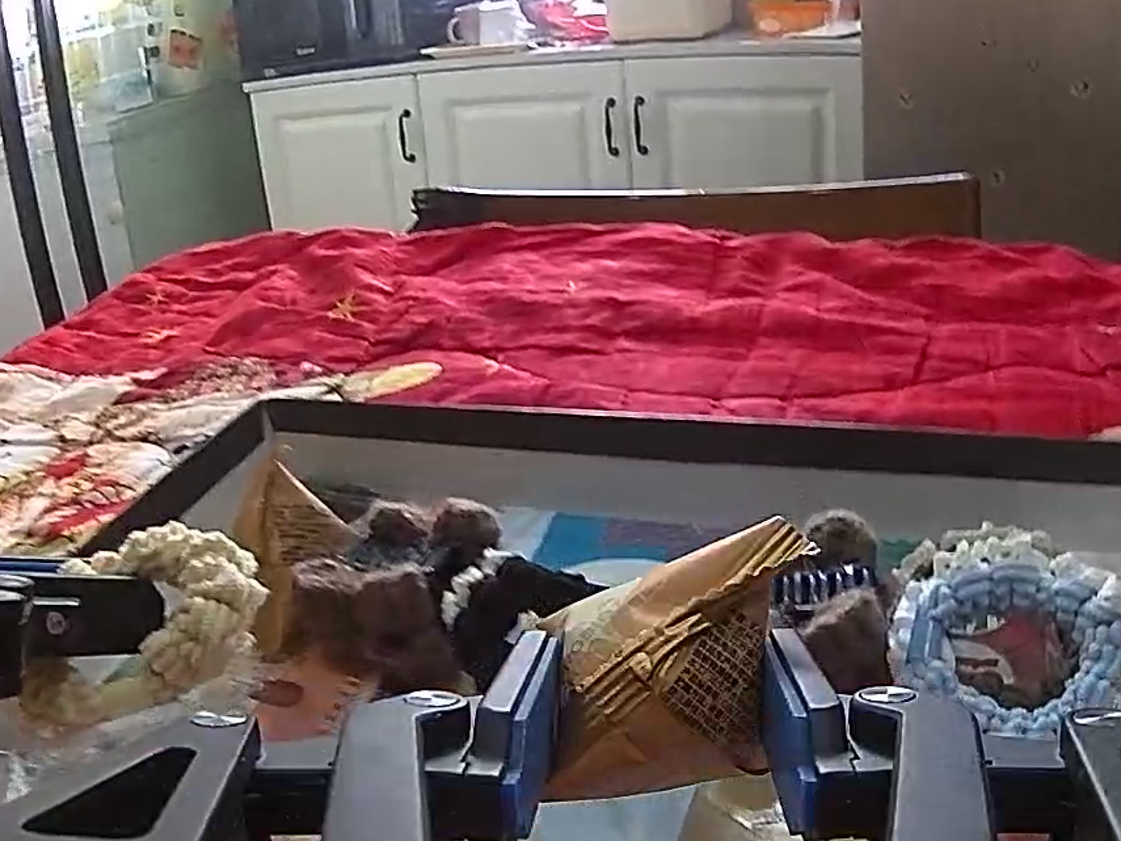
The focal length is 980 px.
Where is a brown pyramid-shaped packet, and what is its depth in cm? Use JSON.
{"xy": [664, 654], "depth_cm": 13.3}
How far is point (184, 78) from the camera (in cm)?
194.8
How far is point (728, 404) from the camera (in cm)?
40.4
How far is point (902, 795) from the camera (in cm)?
7.6
